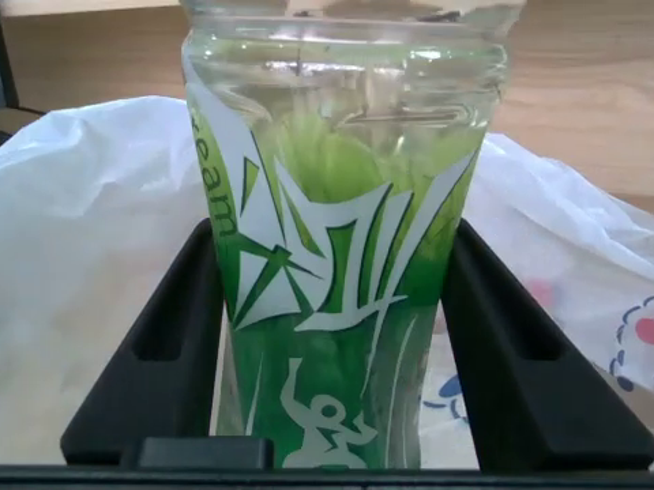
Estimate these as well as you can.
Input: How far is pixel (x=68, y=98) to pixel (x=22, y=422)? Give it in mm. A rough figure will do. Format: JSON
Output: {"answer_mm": 419}
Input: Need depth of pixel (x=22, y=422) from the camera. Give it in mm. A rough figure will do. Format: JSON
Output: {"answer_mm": 135}
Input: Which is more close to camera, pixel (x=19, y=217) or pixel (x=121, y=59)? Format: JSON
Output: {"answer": "pixel (x=19, y=217)"}
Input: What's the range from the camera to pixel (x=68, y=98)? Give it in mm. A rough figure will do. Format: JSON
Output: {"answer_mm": 451}
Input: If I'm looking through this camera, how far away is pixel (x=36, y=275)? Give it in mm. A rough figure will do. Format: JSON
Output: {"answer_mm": 136}
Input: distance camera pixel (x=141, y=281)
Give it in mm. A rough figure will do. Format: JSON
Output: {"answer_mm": 176}
